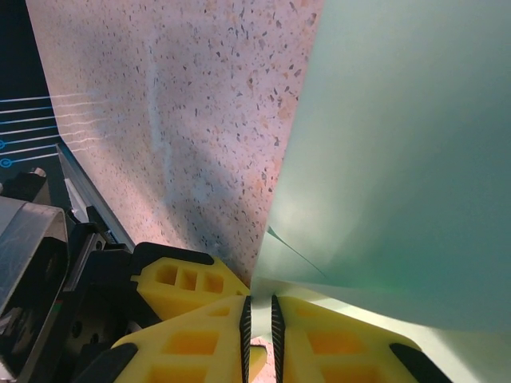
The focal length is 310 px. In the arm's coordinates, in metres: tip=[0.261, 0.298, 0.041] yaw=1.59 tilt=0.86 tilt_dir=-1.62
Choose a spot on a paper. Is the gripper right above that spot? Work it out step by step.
Paper: at (399, 159)
Going straight down, the gripper lands at: (330, 266)
Error right in the picture ~ 0.018 m
Error up in the picture ~ 0.044 m
Picture right, in the arm's axes = (cos(yaw), sin(yaw)) = (cos(1.59), sin(1.59)) = (-0.019, 1.000)
Picture up, in the arm's axes = (-sin(yaw), cos(yaw)) = (-1.000, -0.019)
Move = error right * picture right + error up * picture up = 0.018 * (-0.019, 1.000) + 0.044 * (-1.000, -0.019) = (-0.044, 0.017) m
Target = tip + move = (0.261, 0.298) + (-0.044, 0.017) = (0.217, 0.315) m
Distance to move = sqrt((-0.044)**2 + 0.017**2) = 0.047 m
Lined up (within 0.02 m)? 0.047 >= 0.02, so no
